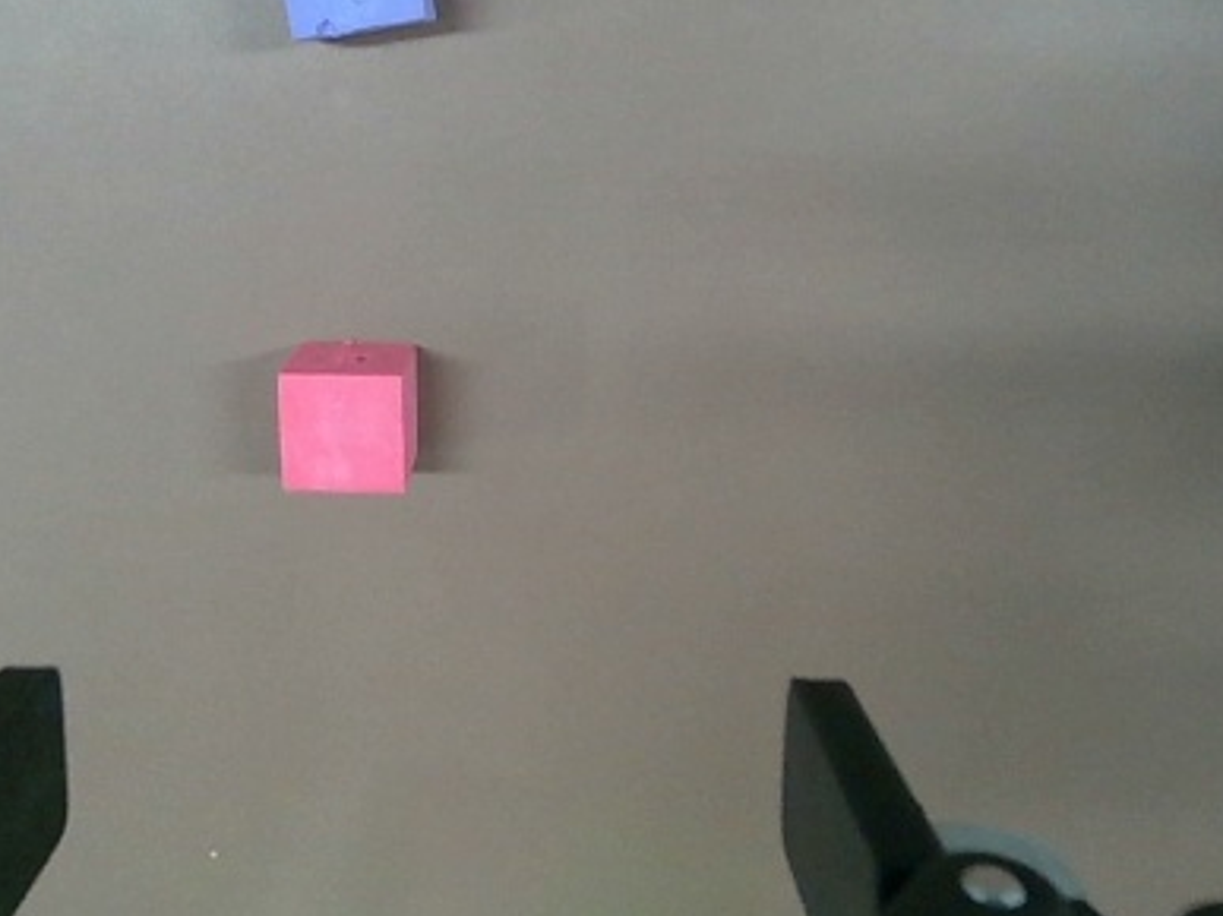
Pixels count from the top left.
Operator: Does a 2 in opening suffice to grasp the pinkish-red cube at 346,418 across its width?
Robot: No
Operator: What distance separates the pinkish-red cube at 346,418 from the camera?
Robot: 23.0 in
